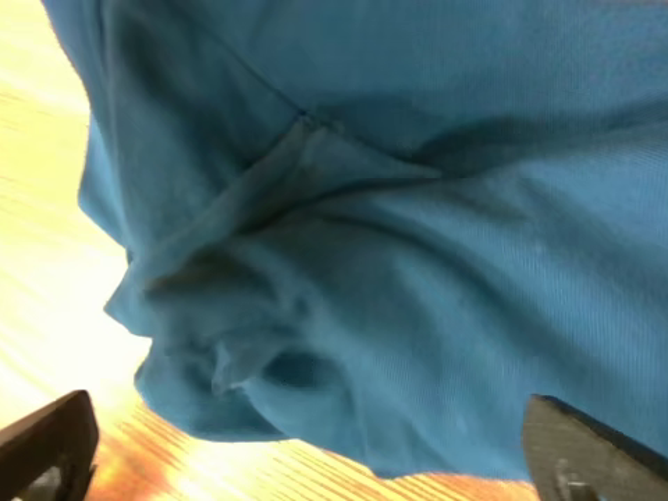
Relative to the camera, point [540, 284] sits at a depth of 20.3 centimetres.
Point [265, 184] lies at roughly 22.6 centimetres from the camera.
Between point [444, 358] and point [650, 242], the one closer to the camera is point [650, 242].
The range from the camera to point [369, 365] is 23.5 centimetres.
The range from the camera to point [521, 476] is 22.7 centimetres.
